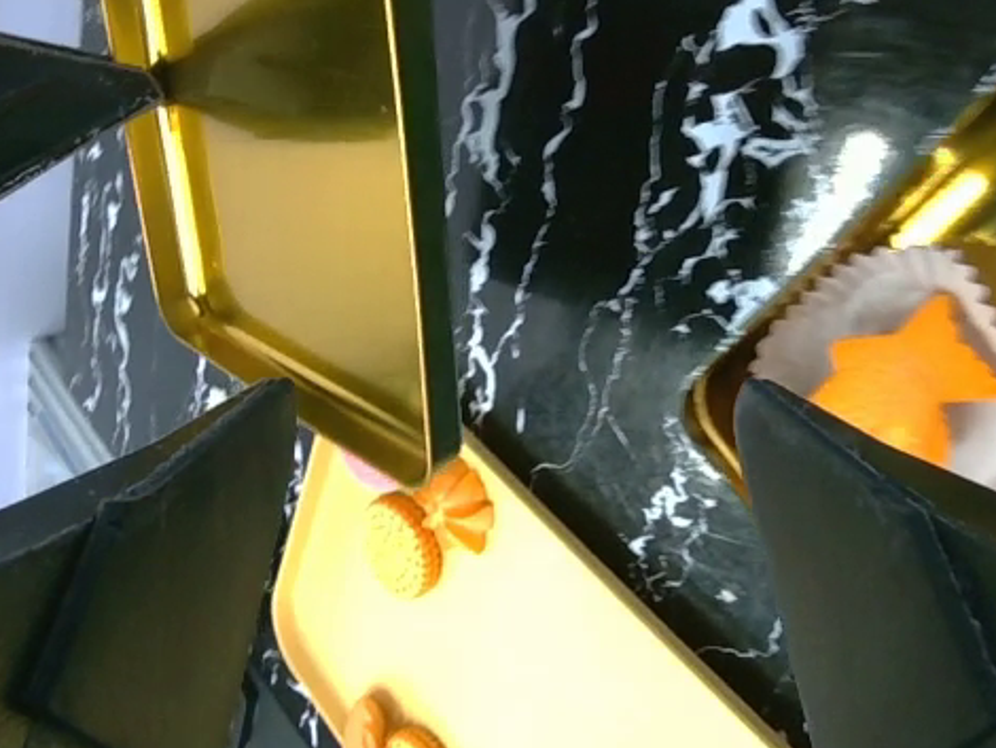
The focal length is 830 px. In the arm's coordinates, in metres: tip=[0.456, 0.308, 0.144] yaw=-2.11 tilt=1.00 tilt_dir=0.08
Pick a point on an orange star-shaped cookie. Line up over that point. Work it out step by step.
Orange star-shaped cookie: pixel (893, 382)
Spot straight below the gripper: (753, 327)
Gap right in the picture ≈ 0.032 m
Gap up in the picture ≈ -0.012 m
Picture right, in the arm's axes = (cos(yaw), sin(yaw)) = (cos(-2.11), sin(-2.11)) = (-0.513, -0.858)
Picture up, in the arm's axes = (-sin(yaw), cos(yaw)) = (0.858, -0.513)
Move = gap right · picture right + gap up · picture up = 0.032 · (-0.513, -0.858) + (-0.012) · (0.858, -0.513) = (-0.027, -0.021) m
New position = tip + move = (0.456, 0.308) + (-0.027, -0.021) = (0.429, 0.287) m
Length of the move = √((-0.027)² + (-0.021)²) = 0.034 m
Lined up before the move (within 0.02 m)? 0.034 ≥ 0.02, so no
